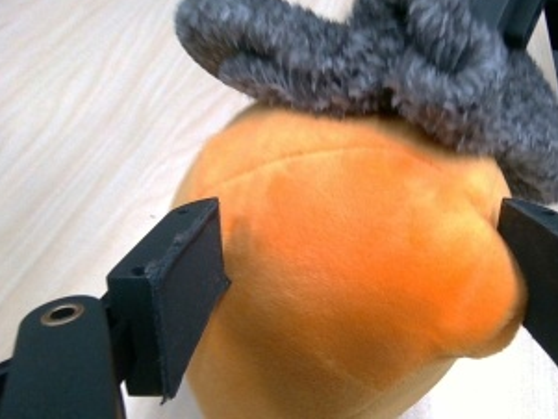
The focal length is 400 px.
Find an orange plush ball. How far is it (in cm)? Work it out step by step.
Location: (375, 293)
Edges: (225, 261), (512, 261)
Apparent span = 512 − 225 = 287 px
Real span ≈ 6.3 cm
Depth = focal length × real span ÷ apparent span = 400 × 6.3 ÷ 287 = 8.8 cm
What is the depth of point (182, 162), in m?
0.26
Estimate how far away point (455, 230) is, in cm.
8.9
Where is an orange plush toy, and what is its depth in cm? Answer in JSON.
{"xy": [356, 171], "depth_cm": 10.1}
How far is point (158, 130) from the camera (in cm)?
27.7
